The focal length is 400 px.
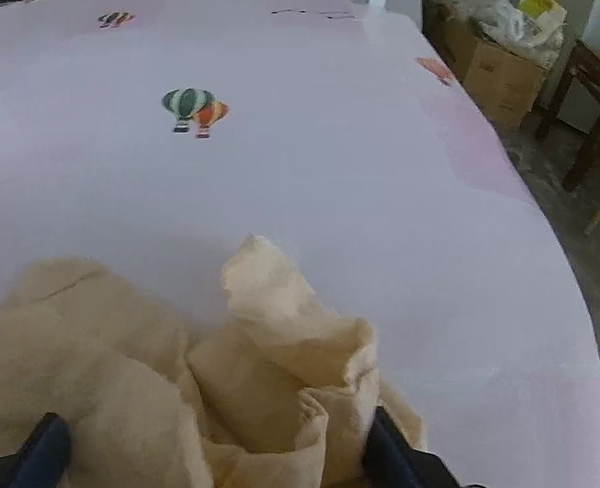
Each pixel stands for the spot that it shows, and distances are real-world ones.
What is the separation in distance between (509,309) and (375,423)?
0.104 meters

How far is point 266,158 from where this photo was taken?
0.198 m

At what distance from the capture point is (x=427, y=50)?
34.8 cm

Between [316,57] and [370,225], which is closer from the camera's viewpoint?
[370,225]

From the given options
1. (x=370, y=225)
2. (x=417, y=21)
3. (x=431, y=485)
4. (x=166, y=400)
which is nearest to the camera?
(x=431, y=485)

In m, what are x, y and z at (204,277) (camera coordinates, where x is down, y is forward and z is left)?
(0.012, 0.147, 0.036)

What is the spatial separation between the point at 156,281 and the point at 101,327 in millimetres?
31

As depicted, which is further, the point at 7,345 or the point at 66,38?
the point at 66,38

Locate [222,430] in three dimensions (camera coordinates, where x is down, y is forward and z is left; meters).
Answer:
(0.054, 0.105, 0.021)

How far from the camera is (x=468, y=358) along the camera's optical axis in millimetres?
144

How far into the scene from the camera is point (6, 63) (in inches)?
10.23

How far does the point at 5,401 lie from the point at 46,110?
7.74 inches

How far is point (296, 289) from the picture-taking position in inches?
4.80

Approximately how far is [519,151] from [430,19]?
2.005ft

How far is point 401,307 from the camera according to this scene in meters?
0.154

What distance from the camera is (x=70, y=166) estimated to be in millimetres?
177

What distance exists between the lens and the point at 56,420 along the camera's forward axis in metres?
0.082

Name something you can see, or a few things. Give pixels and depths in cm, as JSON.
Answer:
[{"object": "crumpled tan paper", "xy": [216, 402], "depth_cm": 10.7}]
